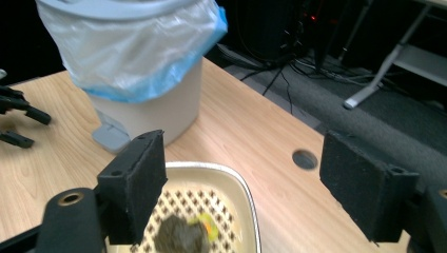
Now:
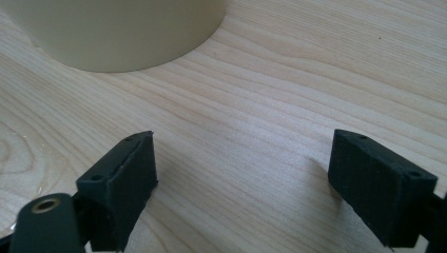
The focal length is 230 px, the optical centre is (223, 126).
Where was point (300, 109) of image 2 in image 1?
out of view
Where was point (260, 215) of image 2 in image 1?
out of view
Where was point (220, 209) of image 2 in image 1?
out of view
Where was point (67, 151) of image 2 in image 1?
out of view
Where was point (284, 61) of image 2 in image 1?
out of view
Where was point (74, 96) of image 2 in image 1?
out of view
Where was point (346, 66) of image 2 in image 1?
out of view
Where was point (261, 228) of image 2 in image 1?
out of view
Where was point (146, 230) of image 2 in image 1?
out of view
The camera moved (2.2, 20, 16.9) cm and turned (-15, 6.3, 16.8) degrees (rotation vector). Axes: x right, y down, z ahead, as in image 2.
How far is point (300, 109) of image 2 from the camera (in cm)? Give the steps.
Same point in image 1: out of view, so can't triangulate
Depth by eye ≈ 11.9 cm
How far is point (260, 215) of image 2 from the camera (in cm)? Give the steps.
Same point in image 1: out of view, so can't triangulate
Depth by eye ≈ 9.4 cm
